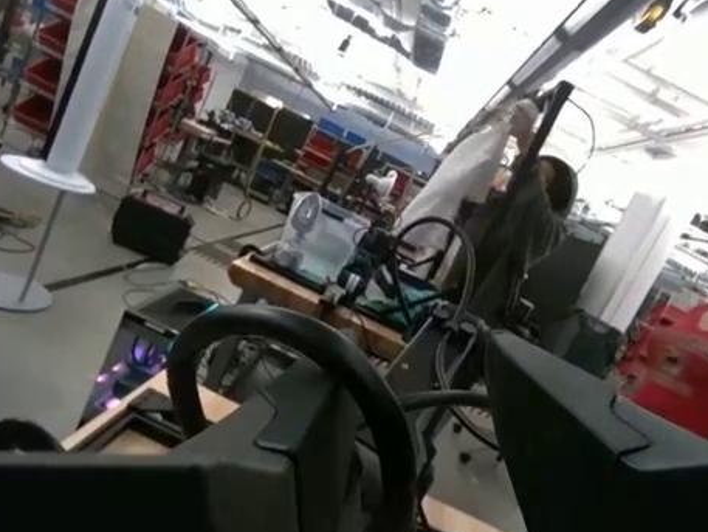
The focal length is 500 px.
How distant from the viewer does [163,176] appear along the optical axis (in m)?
5.365

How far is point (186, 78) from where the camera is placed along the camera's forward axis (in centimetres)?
511.0

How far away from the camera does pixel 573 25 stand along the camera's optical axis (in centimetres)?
243.2

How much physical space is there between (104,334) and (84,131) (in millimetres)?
1042

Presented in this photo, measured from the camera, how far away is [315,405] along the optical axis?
7.1 centimetres

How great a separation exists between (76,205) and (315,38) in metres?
3.024

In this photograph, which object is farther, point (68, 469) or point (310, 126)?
point (310, 126)

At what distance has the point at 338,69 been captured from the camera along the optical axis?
553.9 centimetres

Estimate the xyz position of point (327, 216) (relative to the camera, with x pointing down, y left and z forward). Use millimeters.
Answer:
(-195, 101, 1993)

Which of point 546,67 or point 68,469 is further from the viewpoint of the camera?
point 546,67

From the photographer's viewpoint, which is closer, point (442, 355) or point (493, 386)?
point (493, 386)

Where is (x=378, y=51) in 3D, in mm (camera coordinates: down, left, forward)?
(-2326, -276, 5446)

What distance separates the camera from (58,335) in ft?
8.287

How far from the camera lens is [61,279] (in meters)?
3.076

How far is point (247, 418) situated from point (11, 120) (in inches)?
228.50

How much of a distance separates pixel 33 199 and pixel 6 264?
4.212ft

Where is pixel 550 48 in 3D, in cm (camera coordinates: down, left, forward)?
(-125.2, -113.7, 282.2)

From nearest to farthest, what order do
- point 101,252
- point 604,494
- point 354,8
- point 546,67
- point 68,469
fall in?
point 68,469
point 604,494
point 546,67
point 101,252
point 354,8

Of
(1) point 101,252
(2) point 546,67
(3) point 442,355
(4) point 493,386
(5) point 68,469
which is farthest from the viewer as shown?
(1) point 101,252

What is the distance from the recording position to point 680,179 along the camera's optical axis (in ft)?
15.632

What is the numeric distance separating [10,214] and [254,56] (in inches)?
124.07

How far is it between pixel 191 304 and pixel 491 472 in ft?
6.888

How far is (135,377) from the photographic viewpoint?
189.1 centimetres
